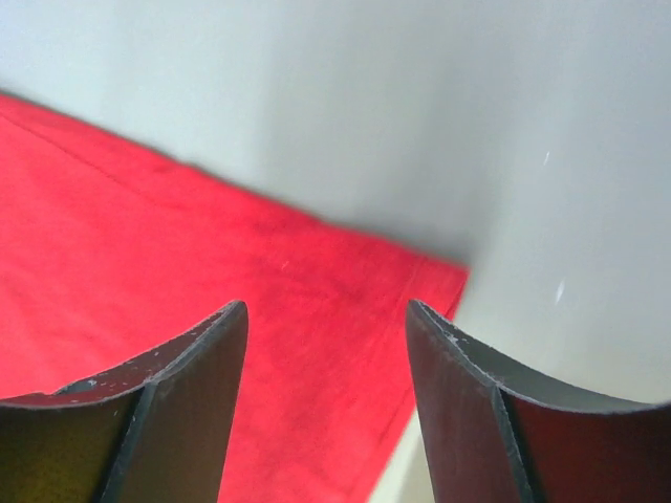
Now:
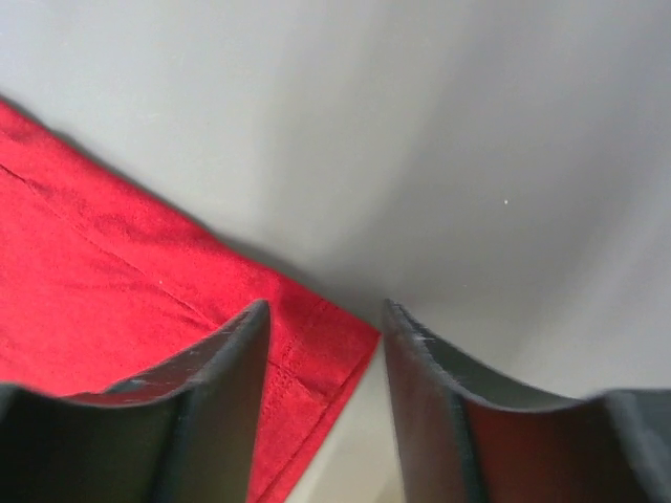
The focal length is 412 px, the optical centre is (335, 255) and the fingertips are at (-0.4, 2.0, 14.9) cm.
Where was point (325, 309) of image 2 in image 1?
[424, 261]
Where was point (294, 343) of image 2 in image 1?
[401, 292]
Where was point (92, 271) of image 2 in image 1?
[223, 267]
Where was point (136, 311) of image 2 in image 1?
[262, 294]
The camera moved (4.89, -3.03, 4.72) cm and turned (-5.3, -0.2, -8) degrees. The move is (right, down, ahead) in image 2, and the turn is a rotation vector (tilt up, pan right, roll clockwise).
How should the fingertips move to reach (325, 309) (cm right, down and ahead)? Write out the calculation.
Same point in image 1: (424, 261)
Lens distortion: small
Without the rotation = (424, 261) rotated by (5.3, 0.2, 8) degrees = (427, 235)
Disparity in x = 427 − 325 = 102 px
Pixels from centre = 427 − 335 = 92 px
Depth = (focal length × move right − pixels from centre × move ahead) ÷ disparity = (412 × 4.89 − 92 × 4.72) ÷ 102 = (2014.68 − 434.24) ÷ 102 = 1580.44 ÷ 102 = 15.5 cm
Right of the camera = (x − centre x) × depth ÷ focal length = (325 − 335) × 15.5 ÷ 412 = -0.4 cm
Down from the camera = (y − centre y) × depth ÷ focal length = (309 − 255) × 15.5 ÷ 412 = 2.0 cm
Offset = (right, down, depth) − fingertips = (-0.4, 2.0, 15.5) − (-0.4, 2.0, 14.9) = (0.0, 0.0, 0.6) cm
Between the fingers? yes
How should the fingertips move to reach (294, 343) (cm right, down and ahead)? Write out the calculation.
Same point in image 1: (401, 292)
Lens distortion: small
Without the rotation = (401, 292) rotated by (5.3, 0.2, 8) degrees = (399, 263)
Disparity in x = 399 − 294 = 105 px
Pixels from centre = 399 − 335 = 64 px
Depth = (focal length × move right − pixels from centre × move ahead) ÷ disparity = (412 × 4.89 − 64 × 4.72) ÷ 105 = (2014.68 − 302.08) ÷ 105 = 1712.6 ÷ 105 = 16.3 cm
Right of the camera = (x − centre x) × depth ÷ focal length = (294 − 335) × 16.3 ÷ 412 = -1.6 cm
Down from the camera = (y − centre y) × depth ÷ focal length = (343 − 255) × 16.3 ÷ 412 = 3.5 cm
Offset = (right, down, depth) − fingertips = (-1.6, 3.5, 16.3) − (-0.4, 2.0, 14.9) = (-1.2, 1.5, 1.4) cm
Between the fingers? no
